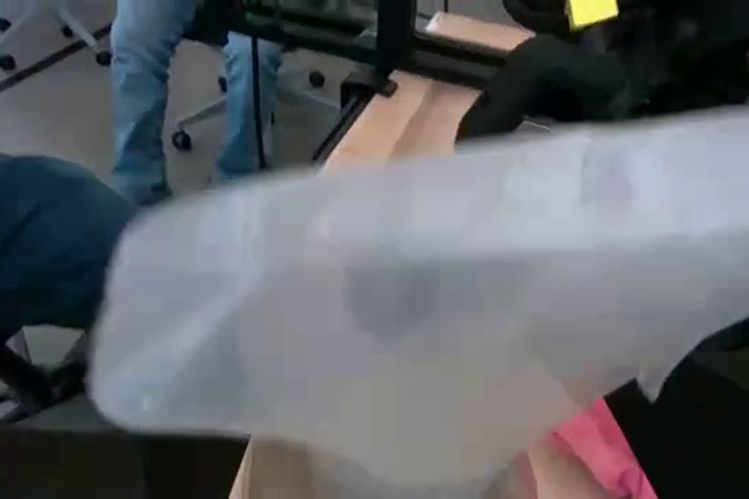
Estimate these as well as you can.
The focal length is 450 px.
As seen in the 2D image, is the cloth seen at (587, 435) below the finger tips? Yes.
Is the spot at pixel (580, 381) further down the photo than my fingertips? Yes.
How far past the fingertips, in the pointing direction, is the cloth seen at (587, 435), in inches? 4.9 inches more.
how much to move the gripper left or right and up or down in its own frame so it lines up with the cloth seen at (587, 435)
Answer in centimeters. Go 11.0 centimeters right and 15.0 centimeters down.
